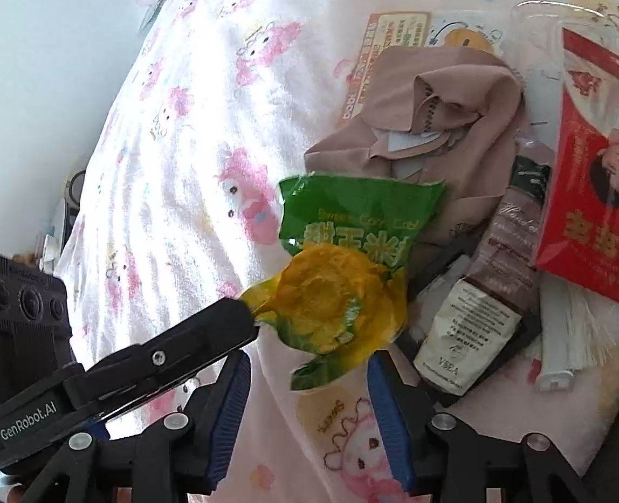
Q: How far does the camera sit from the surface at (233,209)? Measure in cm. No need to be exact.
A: It's about 29 centimeters away.
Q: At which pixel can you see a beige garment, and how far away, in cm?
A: (441,119), 18 centimeters
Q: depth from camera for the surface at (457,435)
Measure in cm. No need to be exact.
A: Somewhere near 7 centimeters.
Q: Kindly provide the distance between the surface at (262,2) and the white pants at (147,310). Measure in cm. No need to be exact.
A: I can't see the white pants here.
